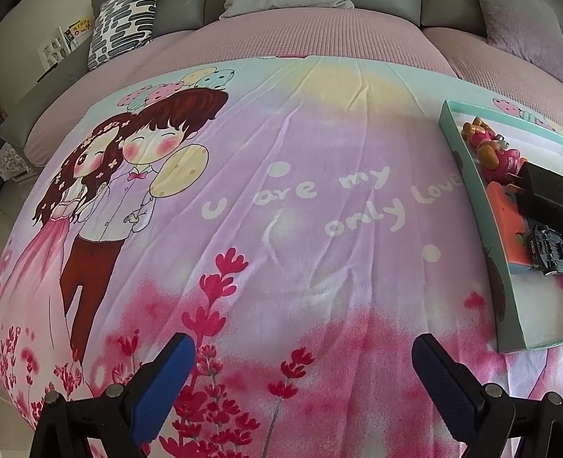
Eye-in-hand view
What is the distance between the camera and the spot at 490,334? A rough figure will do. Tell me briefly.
The spot at 490,334 sits 12 centimetres from the camera.
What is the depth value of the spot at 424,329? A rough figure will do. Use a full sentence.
The estimated depth of the spot at 424,329 from the camera is 13 centimetres.
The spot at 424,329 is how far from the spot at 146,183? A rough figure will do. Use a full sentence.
The segment joining the spot at 146,183 and the spot at 424,329 has a length of 26 centimetres.
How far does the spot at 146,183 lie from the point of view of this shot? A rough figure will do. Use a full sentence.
The distance from the camera to the spot at 146,183 is 23 centimetres.
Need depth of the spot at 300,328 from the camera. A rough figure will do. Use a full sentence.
The camera is separated from the spot at 300,328 by 14 centimetres.
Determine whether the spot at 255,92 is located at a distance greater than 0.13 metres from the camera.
Yes.
